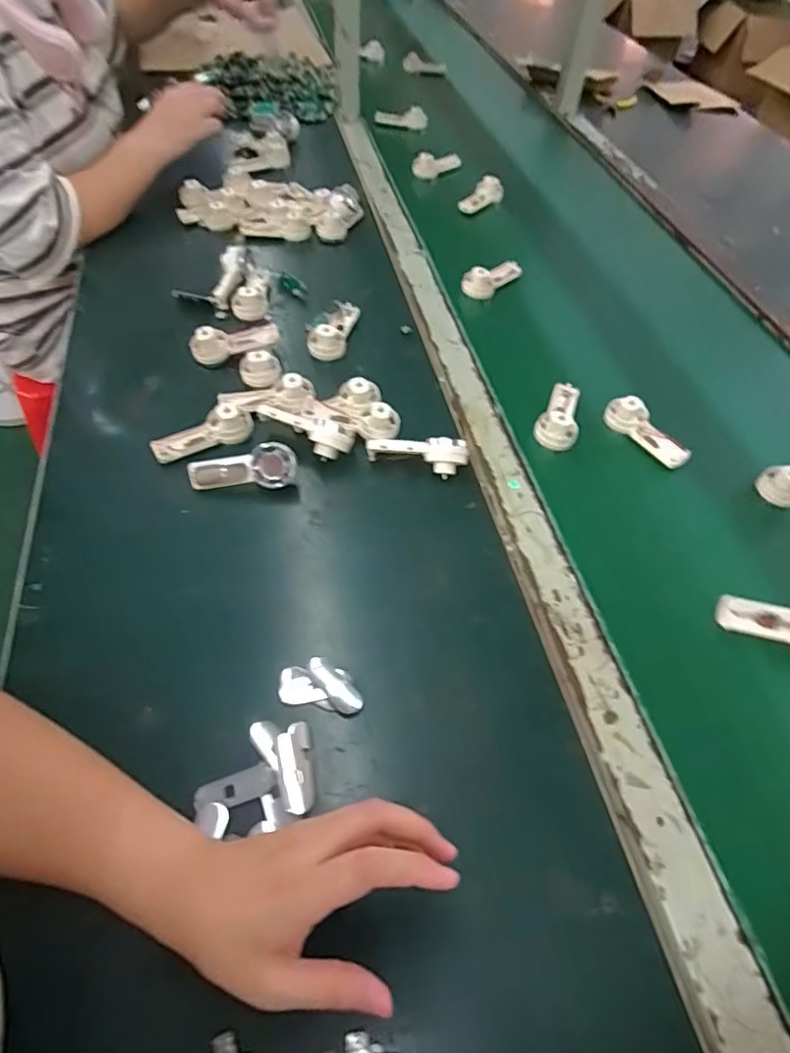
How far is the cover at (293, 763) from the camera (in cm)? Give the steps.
Endpoints: (292, 723), (300, 817)
Real span ≈ 6.3 cm
Span in the image = √((300 − 292)² + (817 − 723)²) = 94 px
Focal length ≈ 570 px
Distance = focal length × real span ÷ span in the image = 570 × 6.3 ÷ 94 = 38.2 cm
